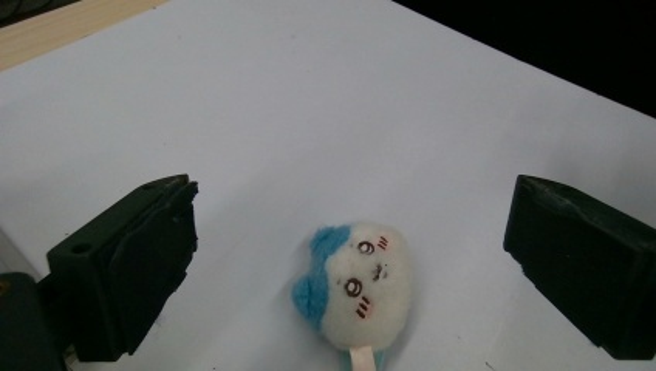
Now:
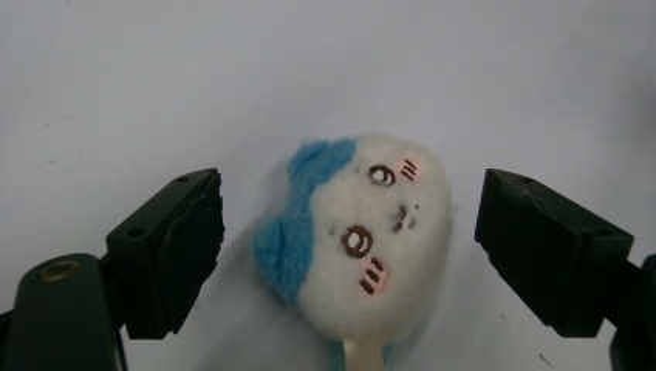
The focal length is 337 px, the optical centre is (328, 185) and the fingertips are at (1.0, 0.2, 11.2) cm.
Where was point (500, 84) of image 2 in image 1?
[451, 176]
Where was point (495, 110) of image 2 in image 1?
[448, 195]
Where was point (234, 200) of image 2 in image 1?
[275, 268]
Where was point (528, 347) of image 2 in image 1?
[478, 357]
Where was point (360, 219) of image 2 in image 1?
[354, 274]
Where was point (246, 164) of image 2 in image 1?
[281, 245]
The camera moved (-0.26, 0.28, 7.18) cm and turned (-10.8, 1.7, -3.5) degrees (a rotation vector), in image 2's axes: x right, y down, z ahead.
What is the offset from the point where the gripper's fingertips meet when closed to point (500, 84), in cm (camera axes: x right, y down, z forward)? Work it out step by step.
In image 1: (451, 176)
Lens distortion: small
With the camera's turn undone = (451, 176) rotated by (10.8, -1.7, 3.5) degrees = (444, 119)
Shift in x = 444 - 500 = -56 px
Pixels from centre = 444 - 328 = 116 px
Depth = (focal length · move right - pixels from centre · move ahead) / shift = (337 · (-0.26) - 116 · 7.18) / (-56) = (-87.62 - 832.88) / (-56) = -920.5 / (-56) = 16.4 cm
Right of the camera ≈ 8.5 cm
Down from the camera ≈ -5.0 cm
From the fingertips = (right, down, depth) - fingertips = (8.5, -5.0, 16.4) - (1.0, 0.2, 11.2) = (7.5, -5.2, 5.2) cm
Would the fingertips close on that exact spot? no
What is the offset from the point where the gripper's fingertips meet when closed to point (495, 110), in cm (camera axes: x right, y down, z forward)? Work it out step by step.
In image 1: (448, 195)
Lens distortion: small
With the camera's turn undone = (448, 195) rotated by (10.8, -1.7, 3.5) degrees = (439, 138)
Shift in x = 439 - 495 = -56 px
Pixels from centre = 439 - 328 = 111 px
Depth = (focal length · move right - pixels from centre · move ahead) / shift = (337 · (-0.26) - 111 · 7.18) / (-56) = (-87.62 - 796.98) / (-56) = -884.6 / (-56) = 15.8 cm
Right of the camera = (x - centre x) · depth / focal length = (495 - 328) · 15.8 / 337 = 7.8 cm
Down from the camera = (y - centre y) · depth / focal length = (110 - 185) · 15.8 / 337 = -3.5 cm
From the fingertips = (right, down, depth) - fingertips = (7.8, -3.5, 15.8) - (1.0, 0.2, 11.2) = (6.8, -3.7, 4.6) cm
Would the fingertips close on that exact spot? no
